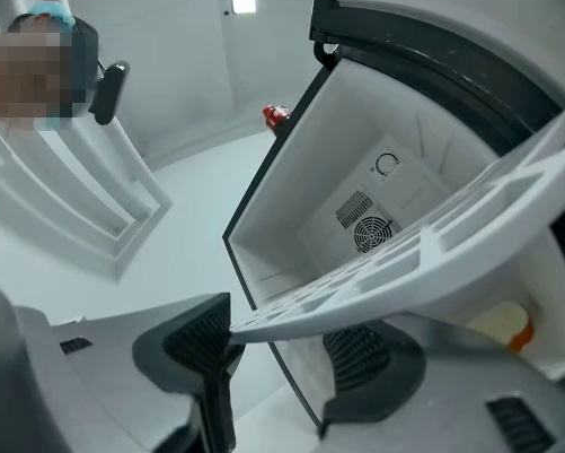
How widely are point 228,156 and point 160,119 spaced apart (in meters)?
1.224

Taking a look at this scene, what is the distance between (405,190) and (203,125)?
241.5 centimetres

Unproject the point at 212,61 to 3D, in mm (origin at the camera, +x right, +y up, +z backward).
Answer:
(-772, 1817, -1322)

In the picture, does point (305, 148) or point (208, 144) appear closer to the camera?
point (305, 148)

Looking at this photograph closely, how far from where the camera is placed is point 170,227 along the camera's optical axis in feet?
3.465

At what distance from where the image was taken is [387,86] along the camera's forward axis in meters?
0.130

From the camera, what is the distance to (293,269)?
0.395m

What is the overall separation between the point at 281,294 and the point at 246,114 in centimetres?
239.3

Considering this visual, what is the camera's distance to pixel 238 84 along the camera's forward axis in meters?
1.694

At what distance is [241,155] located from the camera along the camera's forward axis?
1.383m

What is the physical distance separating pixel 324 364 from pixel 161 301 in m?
0.950

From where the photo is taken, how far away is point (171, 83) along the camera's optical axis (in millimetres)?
1308

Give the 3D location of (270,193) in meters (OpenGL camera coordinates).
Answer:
(-0.021, 0.056, -0.287)

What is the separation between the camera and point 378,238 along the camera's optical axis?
1.000ft

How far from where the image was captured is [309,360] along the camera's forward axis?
28.1 centimetres

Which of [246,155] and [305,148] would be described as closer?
[305,148]

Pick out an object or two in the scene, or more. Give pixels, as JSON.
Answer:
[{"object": "shelf", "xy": [456, 242]}]

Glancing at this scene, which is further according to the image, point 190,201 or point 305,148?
point 190,201
